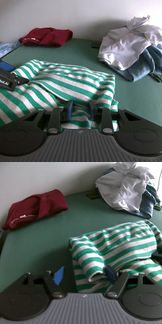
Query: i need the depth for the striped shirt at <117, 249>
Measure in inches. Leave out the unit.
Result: 6.6
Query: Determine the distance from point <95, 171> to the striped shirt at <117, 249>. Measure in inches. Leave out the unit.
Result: 19.2
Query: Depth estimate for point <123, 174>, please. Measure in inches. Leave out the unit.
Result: 12.3
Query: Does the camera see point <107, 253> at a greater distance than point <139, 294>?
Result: yes
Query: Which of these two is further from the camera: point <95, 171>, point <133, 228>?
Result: point <95, 171>
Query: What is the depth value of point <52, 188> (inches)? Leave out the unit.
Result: 16.8
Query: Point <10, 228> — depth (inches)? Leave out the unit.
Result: 11.6
